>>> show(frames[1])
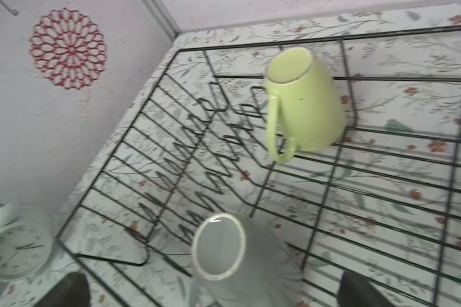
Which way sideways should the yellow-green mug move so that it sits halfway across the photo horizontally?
left

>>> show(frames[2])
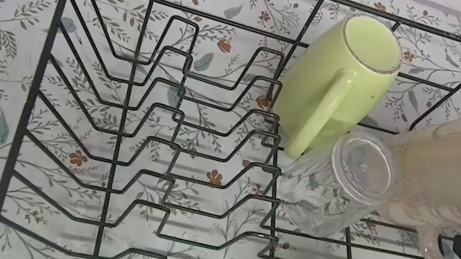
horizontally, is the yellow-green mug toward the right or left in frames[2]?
right

